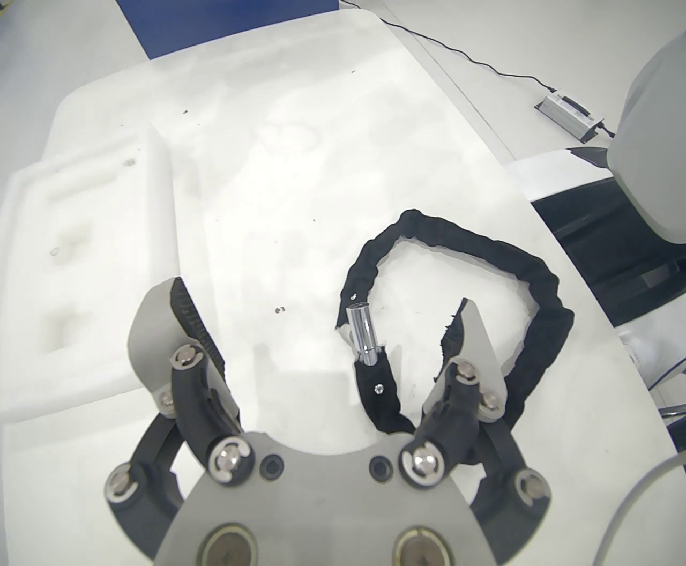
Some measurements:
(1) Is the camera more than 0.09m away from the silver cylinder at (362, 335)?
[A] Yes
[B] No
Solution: [A] Yes
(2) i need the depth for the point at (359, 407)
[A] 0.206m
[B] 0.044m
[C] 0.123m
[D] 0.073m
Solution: [A] 0.206m
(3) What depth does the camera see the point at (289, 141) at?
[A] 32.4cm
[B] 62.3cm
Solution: [A] 32.4cm
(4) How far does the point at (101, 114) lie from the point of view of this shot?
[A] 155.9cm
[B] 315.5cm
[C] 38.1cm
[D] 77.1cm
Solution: [C] 38.1cm
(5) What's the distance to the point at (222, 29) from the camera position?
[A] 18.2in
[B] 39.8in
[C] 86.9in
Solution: [A] 18.2in
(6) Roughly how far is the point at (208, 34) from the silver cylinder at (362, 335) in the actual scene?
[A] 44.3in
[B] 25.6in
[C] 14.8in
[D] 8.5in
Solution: [B] 25.6in
